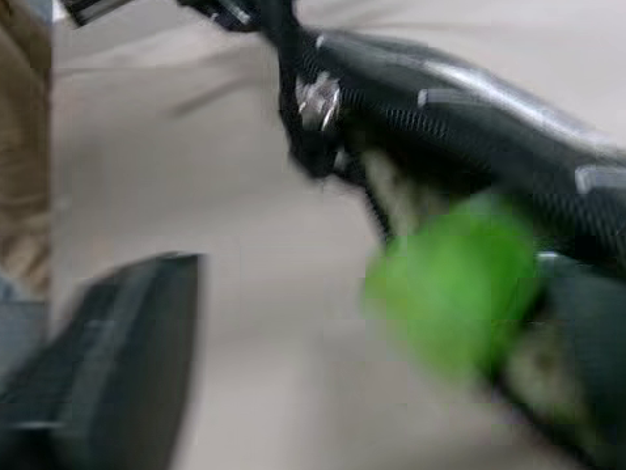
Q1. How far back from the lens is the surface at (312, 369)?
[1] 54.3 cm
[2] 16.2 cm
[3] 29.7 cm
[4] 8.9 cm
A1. 2

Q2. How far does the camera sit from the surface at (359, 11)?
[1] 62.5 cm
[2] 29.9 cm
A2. 2

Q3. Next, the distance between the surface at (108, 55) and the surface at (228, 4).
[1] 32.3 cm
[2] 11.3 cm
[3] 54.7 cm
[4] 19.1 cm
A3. 4

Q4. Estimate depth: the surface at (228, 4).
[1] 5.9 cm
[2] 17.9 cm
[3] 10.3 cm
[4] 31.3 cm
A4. 2

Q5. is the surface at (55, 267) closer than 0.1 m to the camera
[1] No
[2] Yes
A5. 1

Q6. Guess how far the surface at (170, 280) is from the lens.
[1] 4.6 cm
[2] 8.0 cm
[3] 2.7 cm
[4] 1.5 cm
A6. 2

